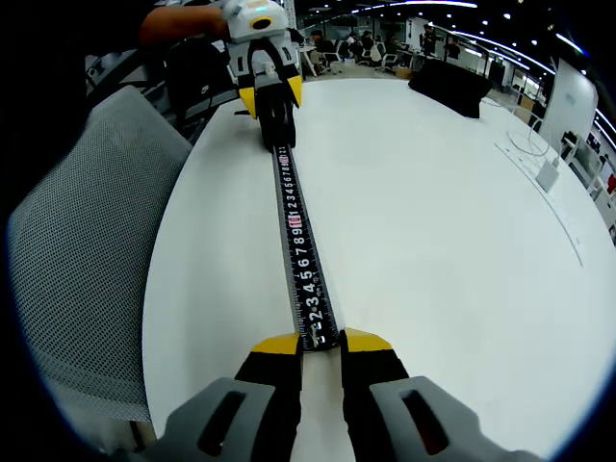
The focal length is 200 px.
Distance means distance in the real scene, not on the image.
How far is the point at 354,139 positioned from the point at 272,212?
16.3 cm

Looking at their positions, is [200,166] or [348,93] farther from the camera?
[348,93]

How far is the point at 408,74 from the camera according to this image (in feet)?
9.490

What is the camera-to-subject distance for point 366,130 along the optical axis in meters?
0.275

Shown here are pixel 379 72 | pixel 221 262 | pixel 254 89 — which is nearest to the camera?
pixel 221 262

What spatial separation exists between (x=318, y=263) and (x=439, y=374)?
124mm

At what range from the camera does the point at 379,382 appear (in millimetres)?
62

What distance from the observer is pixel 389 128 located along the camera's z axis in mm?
278

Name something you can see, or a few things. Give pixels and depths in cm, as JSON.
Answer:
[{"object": "blade", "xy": [296, 245], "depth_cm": 15.5}, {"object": "case", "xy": [274, 113], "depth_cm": 21.5}]

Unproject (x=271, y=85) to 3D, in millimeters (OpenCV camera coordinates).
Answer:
(-58, -199, 211)

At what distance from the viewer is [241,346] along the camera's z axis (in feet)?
0.409

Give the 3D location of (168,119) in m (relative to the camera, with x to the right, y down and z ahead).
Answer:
(-0.842, -0.670, 0.801)

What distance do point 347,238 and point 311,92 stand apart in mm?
439

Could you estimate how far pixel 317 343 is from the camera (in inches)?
4.24

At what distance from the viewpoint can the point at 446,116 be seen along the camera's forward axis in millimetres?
320

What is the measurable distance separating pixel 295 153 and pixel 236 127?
18.4 cm

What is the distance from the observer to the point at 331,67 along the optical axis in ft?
10.686

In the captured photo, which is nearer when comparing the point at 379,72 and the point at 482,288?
the point at 482,288
